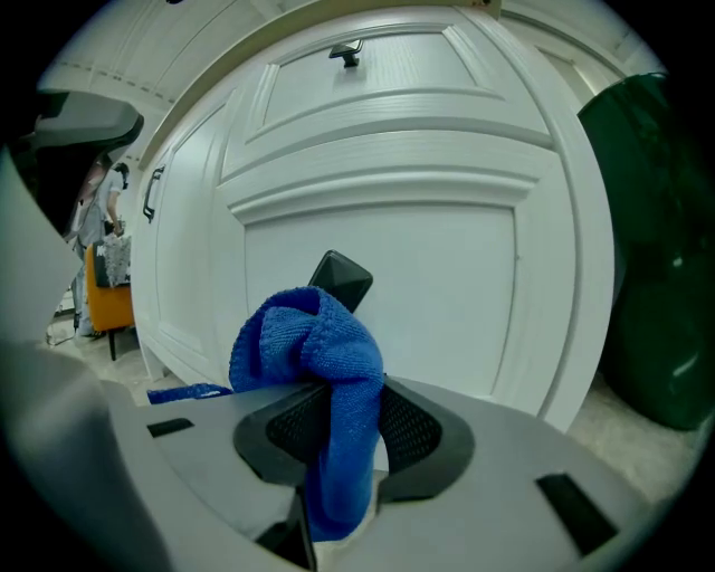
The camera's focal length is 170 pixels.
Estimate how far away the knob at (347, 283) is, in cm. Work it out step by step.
Actual size ≈ 3.0 cm
Edges: (318, 264), (365, 294)
Size in pixels = √((365 − 318)² + (294 − 264)²) = 56 px
Depth = focal length × actual size / size in pixels = 170 × 3.0 / 56 = 9.1 cm
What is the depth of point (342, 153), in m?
0.092
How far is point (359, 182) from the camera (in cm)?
9.2
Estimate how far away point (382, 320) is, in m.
0.104
